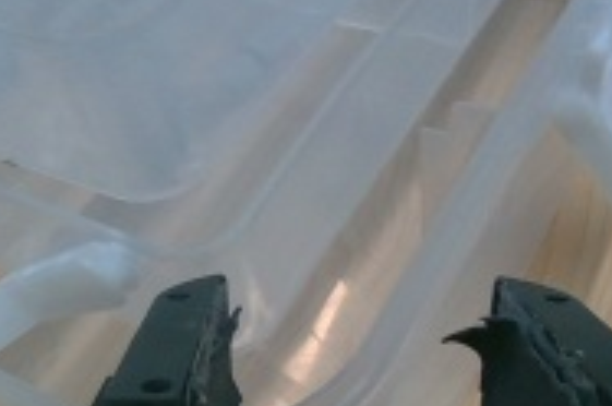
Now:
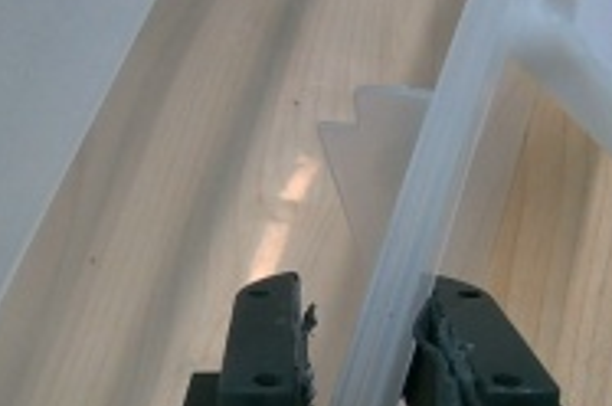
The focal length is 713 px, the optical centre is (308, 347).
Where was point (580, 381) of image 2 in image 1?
hidden
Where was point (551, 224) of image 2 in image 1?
[566, 287]
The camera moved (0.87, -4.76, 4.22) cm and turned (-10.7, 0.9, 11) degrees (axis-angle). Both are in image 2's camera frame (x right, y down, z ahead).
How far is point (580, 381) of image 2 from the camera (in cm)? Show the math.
Match in image 1: hidden, so can't triangulate
Depth by eye ~ 17.4 cm
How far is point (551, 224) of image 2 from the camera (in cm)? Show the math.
Match in image 1: (566, 287)
Lens distortion: small
Corrected for the turn = (566, 287) rotated by (10.7, -0.9, -11) degrees = (534, 101)
Disparity in y = 101 - 224 = -123 px
Pixels from centre = 101 - 347 = -246 px
Depth = (focal length * move down - pixels from centre * move ahead) / disparity = (713 * (-4.76) - (-246) * 4.22) / (-123) = (-3393.88 - (-1038.12)) / (-123) = -2355.76 / (-123) = 19.2 cm
